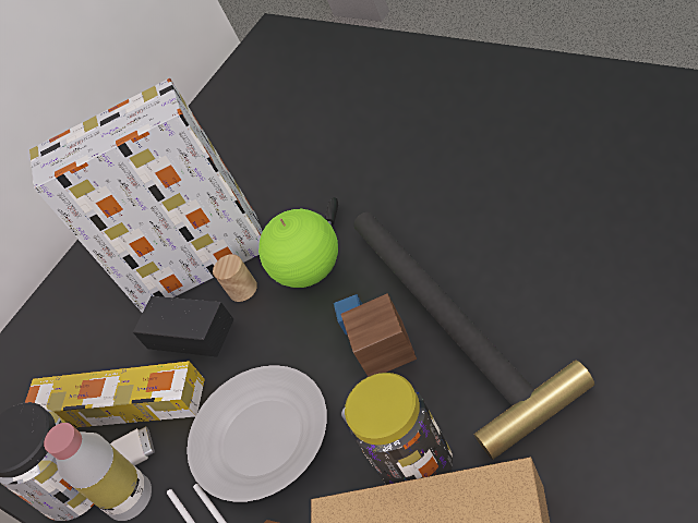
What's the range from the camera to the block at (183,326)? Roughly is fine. 1001 millimeters
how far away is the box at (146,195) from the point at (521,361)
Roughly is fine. 408 millimeters
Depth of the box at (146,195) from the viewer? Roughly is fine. 973 millimeters
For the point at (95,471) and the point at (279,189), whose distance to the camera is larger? the point at (279,189)
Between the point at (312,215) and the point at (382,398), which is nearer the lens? the point at (382,398)
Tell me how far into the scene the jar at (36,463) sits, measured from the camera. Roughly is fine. 869 millimeters
